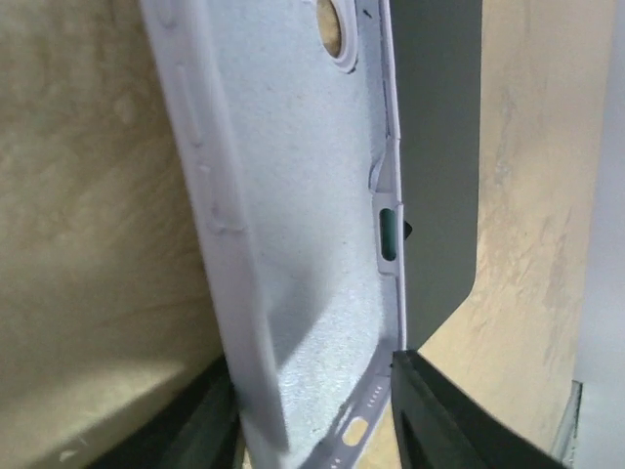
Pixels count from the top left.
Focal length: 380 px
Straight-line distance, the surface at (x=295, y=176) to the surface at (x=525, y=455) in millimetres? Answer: 67
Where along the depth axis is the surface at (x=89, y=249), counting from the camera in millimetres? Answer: 69
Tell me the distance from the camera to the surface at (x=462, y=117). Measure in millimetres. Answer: 175
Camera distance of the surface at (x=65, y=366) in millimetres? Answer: 69
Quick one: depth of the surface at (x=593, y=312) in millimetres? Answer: 622
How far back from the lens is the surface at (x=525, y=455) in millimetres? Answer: 50
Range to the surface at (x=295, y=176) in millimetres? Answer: 90
